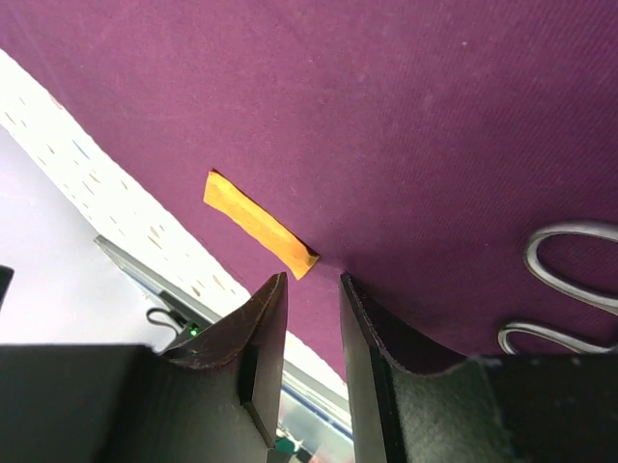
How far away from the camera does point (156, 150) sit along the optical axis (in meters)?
0.177

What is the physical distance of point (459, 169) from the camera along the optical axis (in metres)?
0.079

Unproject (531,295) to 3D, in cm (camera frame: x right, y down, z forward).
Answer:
(5.1, 1.4, 9.0)

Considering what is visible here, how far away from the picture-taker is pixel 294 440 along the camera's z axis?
81.9 cm

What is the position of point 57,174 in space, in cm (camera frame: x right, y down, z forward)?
(-30.2, -7.4, 43.8)

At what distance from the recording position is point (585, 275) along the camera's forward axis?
0.252 feet

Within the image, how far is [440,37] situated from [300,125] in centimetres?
4.6

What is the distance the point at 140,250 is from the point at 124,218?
7.6 cm

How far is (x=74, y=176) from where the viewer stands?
376 millimetres

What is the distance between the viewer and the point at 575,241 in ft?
0.239

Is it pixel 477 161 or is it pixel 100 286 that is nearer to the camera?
pixel 477 161

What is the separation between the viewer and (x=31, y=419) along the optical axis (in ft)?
0.099

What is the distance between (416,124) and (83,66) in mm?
160

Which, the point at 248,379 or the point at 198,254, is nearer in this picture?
the point at 248,379

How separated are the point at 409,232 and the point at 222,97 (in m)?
0.069

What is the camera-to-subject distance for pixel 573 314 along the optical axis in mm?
86

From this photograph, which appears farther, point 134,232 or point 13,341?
point 13,341

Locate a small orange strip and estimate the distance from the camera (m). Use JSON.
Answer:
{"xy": [259, 224], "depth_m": 0.158}
